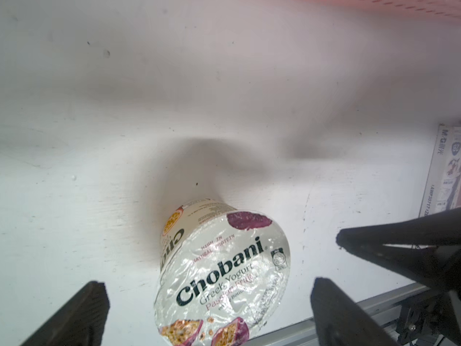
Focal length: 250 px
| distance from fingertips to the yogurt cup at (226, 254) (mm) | 46 |
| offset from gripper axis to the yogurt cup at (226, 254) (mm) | right 8; down 24 |
